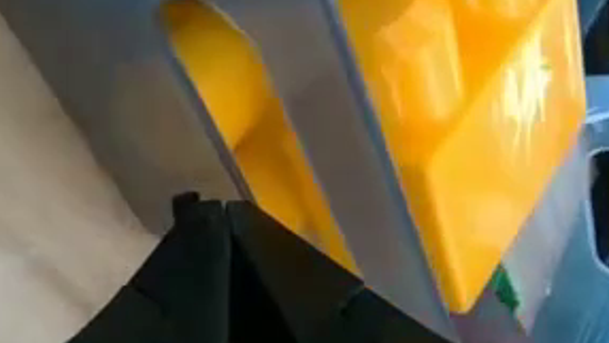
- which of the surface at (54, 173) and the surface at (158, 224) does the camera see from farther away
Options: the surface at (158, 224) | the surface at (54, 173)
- the surface at (158, 224)
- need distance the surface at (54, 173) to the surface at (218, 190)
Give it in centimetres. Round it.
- 3 cm.
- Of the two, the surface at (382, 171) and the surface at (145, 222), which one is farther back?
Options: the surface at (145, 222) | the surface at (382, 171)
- the surface at (145, 222)
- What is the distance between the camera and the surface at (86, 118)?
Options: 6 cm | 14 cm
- 14 cm
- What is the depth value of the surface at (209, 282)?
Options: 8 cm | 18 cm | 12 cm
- 8 cm
